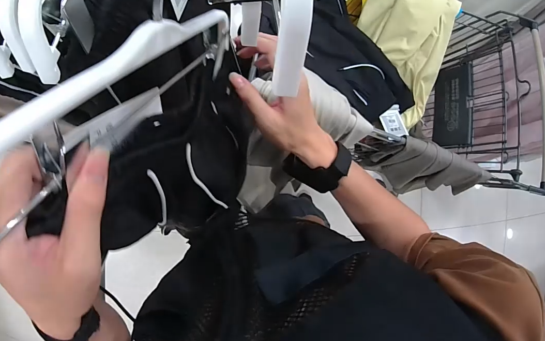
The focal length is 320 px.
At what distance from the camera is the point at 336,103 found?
65.9cm

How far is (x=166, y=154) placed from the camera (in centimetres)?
24.0

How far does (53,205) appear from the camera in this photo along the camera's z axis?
0.127 metres

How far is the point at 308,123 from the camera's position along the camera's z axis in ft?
1.142

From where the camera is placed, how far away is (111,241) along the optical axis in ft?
0.650

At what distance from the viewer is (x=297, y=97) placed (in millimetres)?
330

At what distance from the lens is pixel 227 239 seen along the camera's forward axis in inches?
16.30

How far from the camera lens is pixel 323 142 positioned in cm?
36.1

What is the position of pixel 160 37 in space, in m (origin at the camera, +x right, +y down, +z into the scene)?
(-0.073, -0.089, 0.190)

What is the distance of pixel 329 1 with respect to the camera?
76.2 cm
